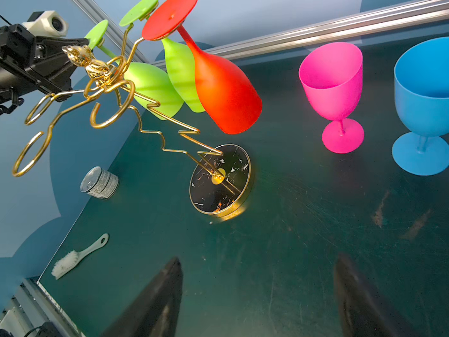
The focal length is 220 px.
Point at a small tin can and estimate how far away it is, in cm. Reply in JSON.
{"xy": [99, 184], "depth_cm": 61.0}
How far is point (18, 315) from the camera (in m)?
0.55
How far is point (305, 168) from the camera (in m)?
0.41
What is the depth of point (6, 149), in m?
0.58
